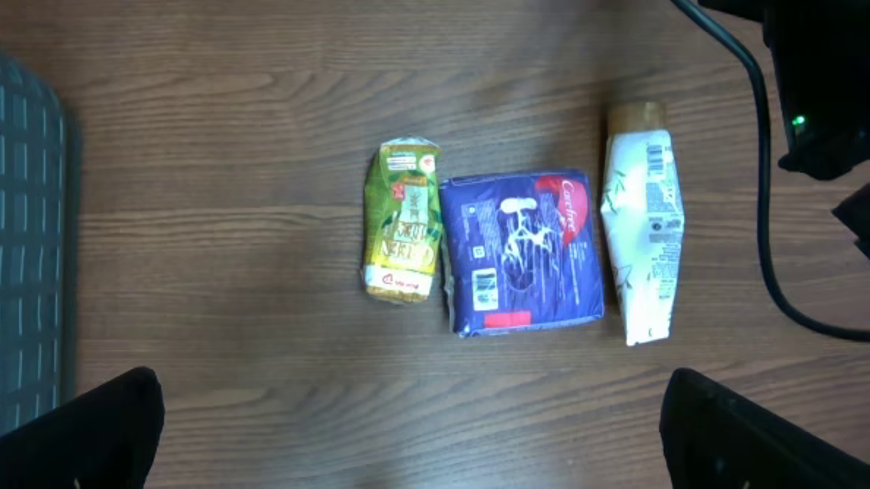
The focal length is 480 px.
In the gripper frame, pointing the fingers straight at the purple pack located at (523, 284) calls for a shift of 9.6 centimeters to the right and 13.5 centimeters down.
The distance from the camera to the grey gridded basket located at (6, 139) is 32.8 centimeters.
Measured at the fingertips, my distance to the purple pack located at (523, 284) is 29.8 centimeters.
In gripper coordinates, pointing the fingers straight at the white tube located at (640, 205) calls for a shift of 20.8 centimeters to the right and 9.3 centimeters down.
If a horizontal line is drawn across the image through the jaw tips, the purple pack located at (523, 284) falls above it.
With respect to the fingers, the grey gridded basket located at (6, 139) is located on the left.
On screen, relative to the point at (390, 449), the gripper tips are higher.
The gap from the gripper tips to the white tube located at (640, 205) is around 38.3 centimeters.
